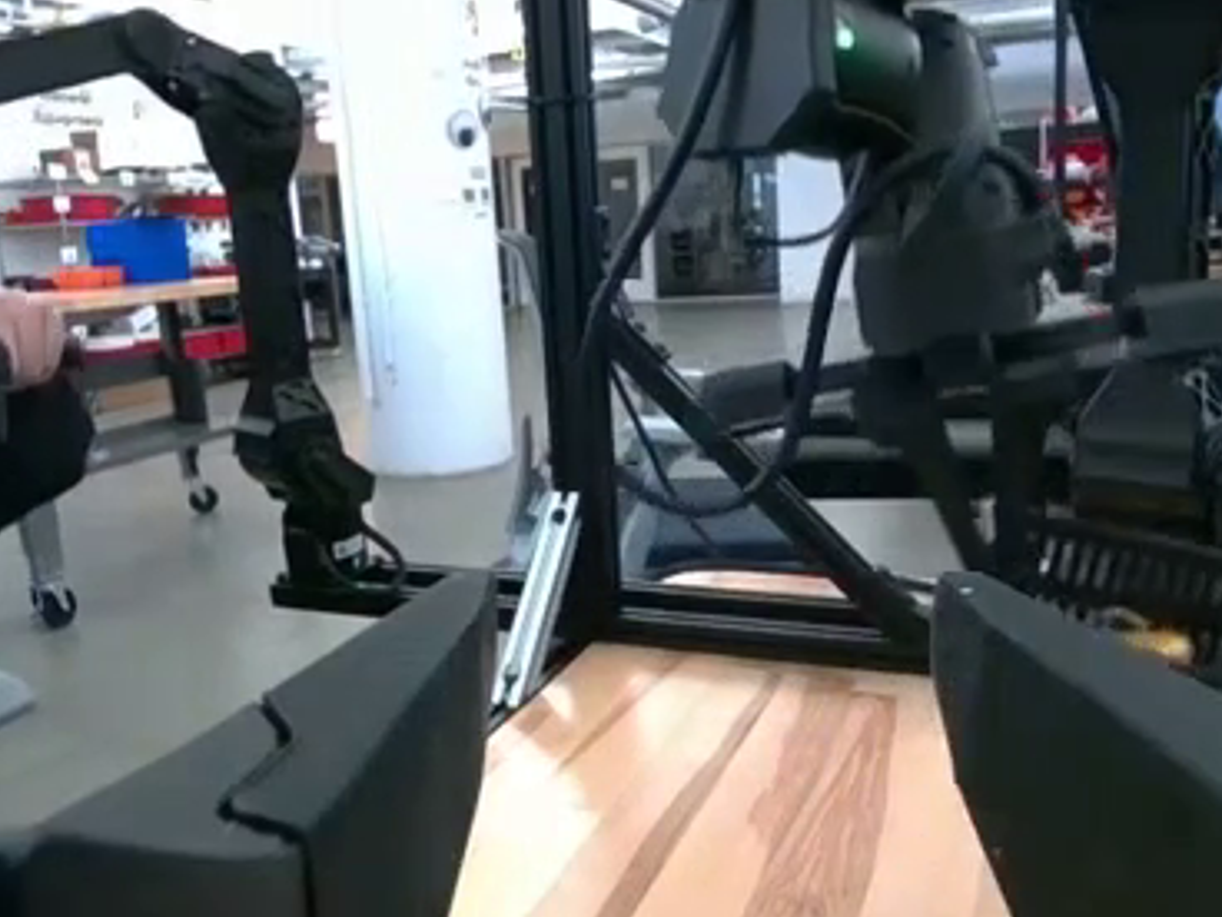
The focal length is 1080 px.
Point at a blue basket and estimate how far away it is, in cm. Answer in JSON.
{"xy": [141, 244], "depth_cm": 382.4}
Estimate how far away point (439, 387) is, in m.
4.192
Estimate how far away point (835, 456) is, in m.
1.019
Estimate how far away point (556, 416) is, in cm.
73.0
